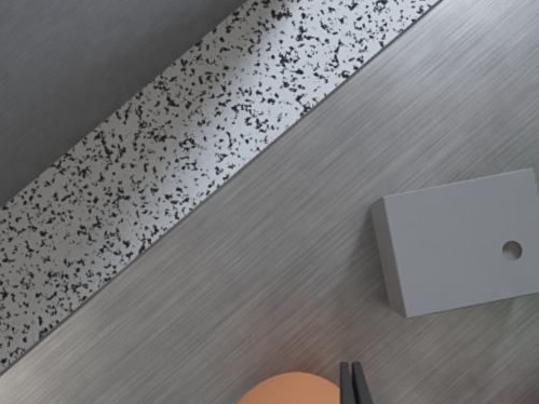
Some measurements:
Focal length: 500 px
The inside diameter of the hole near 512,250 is 0.8 centimeters.
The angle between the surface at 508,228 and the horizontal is 0°.
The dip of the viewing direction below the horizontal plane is 83°.
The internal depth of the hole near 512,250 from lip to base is 0.3 centimeters.
